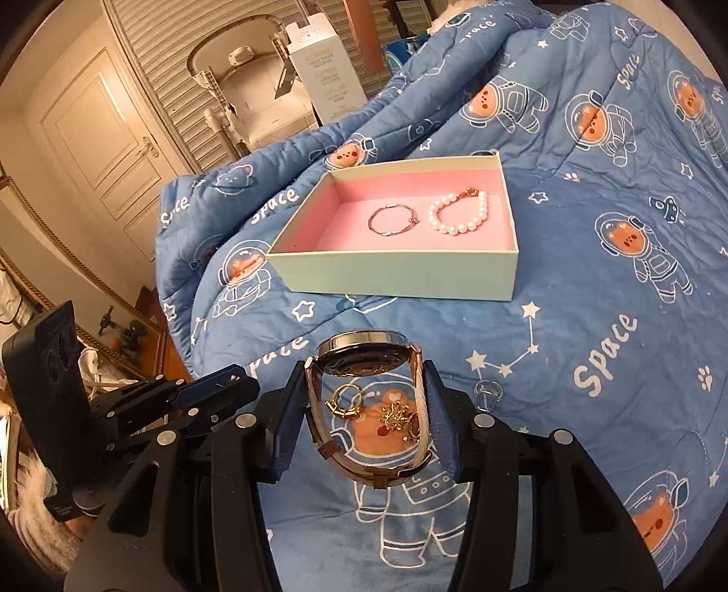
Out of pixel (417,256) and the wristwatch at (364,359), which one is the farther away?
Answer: pixel (417,256)
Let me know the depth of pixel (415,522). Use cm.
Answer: 11.1
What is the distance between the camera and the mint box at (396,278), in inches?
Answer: 8.1
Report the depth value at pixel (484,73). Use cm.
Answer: 29.9
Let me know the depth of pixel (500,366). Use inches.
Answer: 6.2
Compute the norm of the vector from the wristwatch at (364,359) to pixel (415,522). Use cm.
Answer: 9.8
